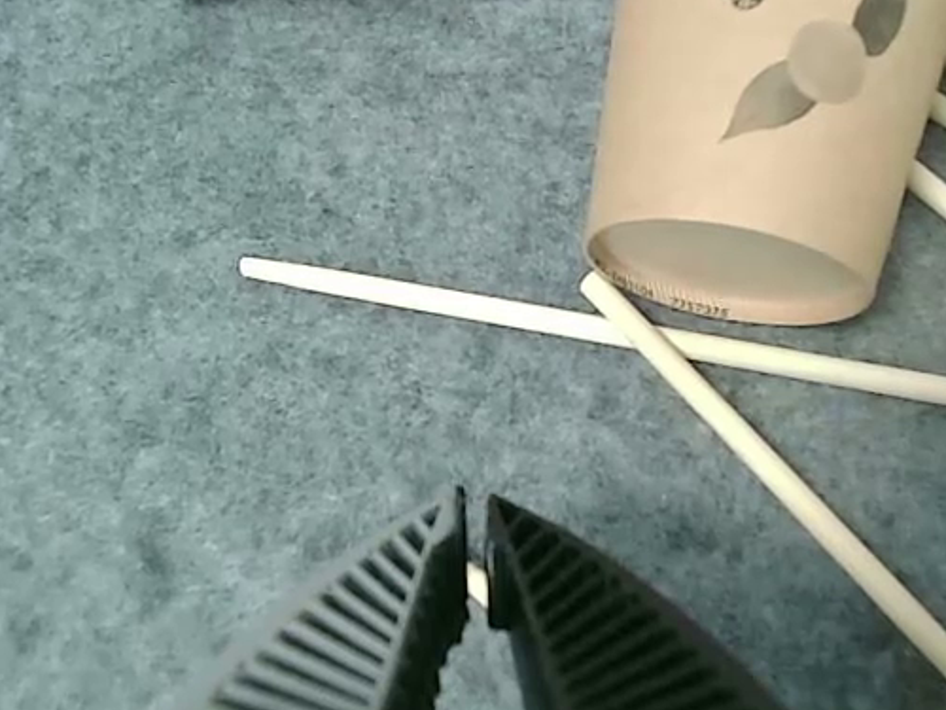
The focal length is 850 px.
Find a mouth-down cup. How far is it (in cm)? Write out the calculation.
Pixel: (784, 106)
Edge pixels: (605, 83), (922, 128)
Size in the image = √((922 − 605)² + (128 − 83)²) = 320 px
Real size ≈ 5.2 cm
Depth = focal length × real size ÷ size in the image = 850 × 5.2 ÷ 320 = 13.8 cm
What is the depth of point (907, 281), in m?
0.17
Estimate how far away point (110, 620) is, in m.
0.16
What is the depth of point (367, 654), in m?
0.09
